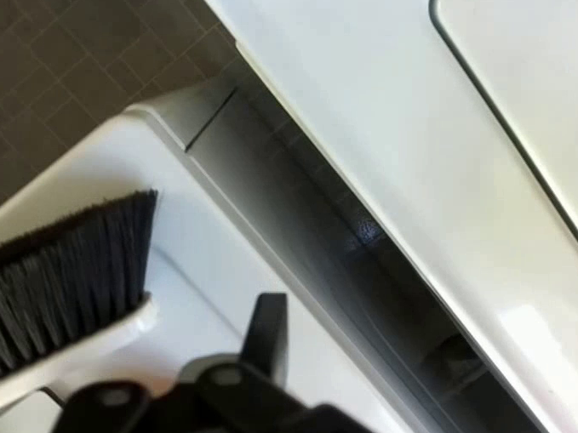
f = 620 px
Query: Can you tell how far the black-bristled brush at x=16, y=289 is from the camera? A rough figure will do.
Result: 298 millimeters
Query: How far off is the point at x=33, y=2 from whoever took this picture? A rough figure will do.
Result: 1204 millimeters
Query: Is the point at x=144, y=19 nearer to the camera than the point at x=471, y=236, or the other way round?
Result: the point at x=471, y=236
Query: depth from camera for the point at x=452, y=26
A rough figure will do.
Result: 324 millimeters
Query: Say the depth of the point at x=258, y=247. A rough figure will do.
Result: 346 millimeters
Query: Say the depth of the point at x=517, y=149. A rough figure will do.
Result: 340 millimeters
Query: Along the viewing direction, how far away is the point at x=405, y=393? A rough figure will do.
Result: 415 millimeters
